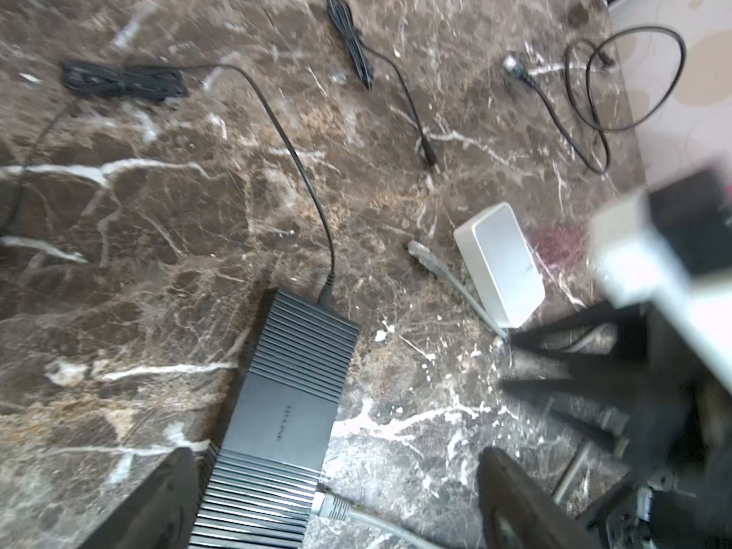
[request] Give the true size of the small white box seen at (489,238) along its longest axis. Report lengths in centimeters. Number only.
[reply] 11
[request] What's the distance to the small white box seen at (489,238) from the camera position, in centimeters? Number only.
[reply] 33
